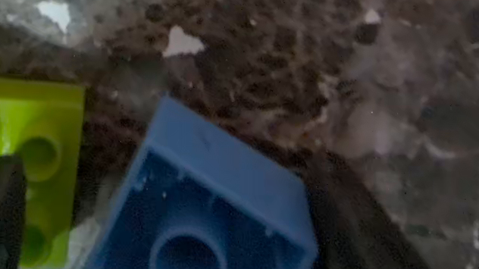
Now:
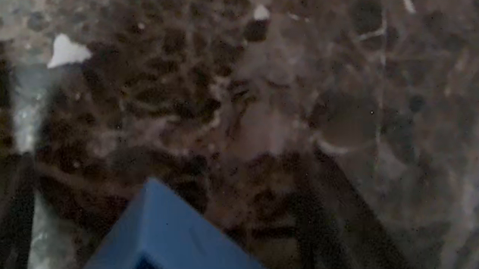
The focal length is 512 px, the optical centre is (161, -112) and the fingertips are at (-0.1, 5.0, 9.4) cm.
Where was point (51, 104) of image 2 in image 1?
[166, 90]
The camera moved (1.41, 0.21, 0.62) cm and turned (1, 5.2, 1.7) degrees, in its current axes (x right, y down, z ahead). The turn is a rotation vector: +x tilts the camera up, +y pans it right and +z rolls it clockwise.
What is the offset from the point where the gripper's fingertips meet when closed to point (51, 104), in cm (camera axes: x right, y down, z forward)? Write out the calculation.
Match in image 1: (166, 90)
Lens distortion: small
With the camera's turn undone = (166, 90) rotated by (-1, -5.2, -1.7) degrees = (126, 101)
Disparity in x = 126 - 51 = 75 px
Pixels from centre = 126 - 161 = -35 px
Depth = (focal length * move right - pixels from centre * move ahead) / disparity = (512 * 1.41 - (-35) * 0.62) / 75 = (721.92 - (-21.7)) / 75 = 743.62 / 75 = 9.9 cm
Right of the camera ~ -2.1 cm
Down from the camera ~ 3.9 cm
From the fingertips = (right, down, depth) - fingertips = (-2.1, 3.9, 9.9) - (-0.1, 5.0, 9.4) = (-2.0, -1.1, 0.5) cm
Is that point where the fingertips would close? maybe
